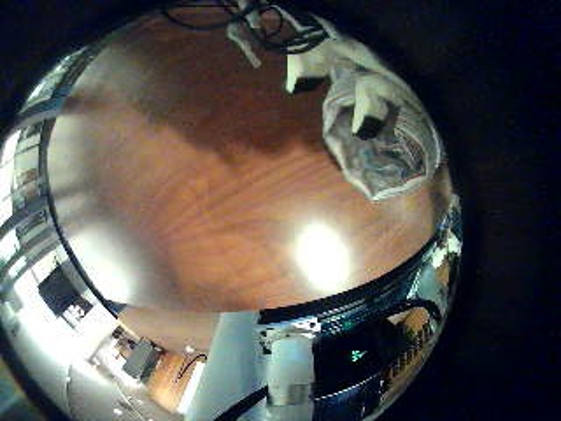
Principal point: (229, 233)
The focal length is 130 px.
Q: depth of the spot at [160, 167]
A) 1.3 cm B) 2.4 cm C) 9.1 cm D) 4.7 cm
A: C
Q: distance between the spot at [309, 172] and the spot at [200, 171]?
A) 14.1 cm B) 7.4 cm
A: B
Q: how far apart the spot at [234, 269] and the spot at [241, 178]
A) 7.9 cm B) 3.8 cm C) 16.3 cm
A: A
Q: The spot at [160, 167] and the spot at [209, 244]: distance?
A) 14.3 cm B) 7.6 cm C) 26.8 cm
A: B
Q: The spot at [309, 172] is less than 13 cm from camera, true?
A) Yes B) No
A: A
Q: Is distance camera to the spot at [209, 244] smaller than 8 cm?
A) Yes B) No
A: B
